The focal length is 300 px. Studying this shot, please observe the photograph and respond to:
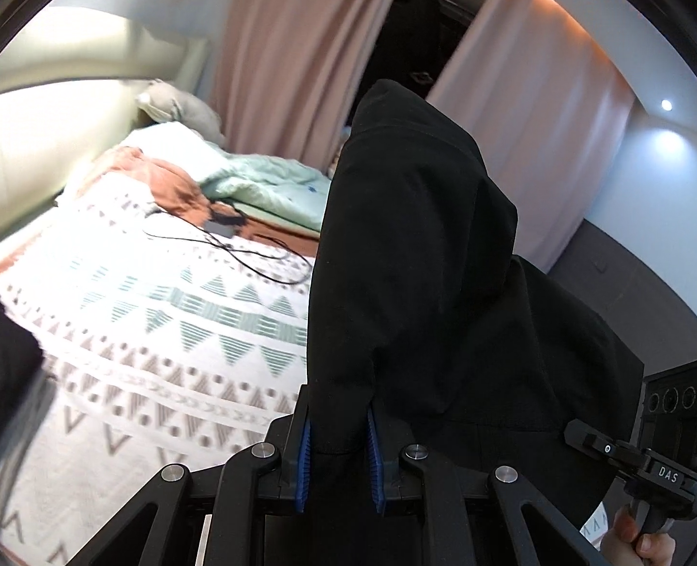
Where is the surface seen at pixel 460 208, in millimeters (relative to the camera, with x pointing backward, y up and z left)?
(-139, 38, -55)

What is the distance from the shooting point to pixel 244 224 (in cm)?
82.2

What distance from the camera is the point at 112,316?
391mm

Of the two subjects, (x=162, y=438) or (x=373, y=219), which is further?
(x=162, y=438)

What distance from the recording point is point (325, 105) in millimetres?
1265

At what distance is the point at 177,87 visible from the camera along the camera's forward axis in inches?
40.48

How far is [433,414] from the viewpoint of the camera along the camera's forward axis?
17.1 cm

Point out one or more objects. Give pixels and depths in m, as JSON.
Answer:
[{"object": "black garment", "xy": [413, 271], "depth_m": 0.121}, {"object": "patterned bed", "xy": [152, 329], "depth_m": 0.412}]

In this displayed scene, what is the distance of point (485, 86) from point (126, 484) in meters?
1.858

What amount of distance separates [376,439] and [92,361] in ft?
1.467

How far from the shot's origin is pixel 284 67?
1.150m

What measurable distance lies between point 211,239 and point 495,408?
71.6 centimetres

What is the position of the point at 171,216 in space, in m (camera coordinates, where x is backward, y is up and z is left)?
(-0.693, 0.192, 0.471)

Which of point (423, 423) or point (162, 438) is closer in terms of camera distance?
point (423, 423)

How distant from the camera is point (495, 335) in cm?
19.8

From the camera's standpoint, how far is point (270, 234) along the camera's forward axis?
2.770 feet

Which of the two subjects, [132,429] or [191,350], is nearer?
[132,429]

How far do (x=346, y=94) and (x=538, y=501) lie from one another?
5.016 feet
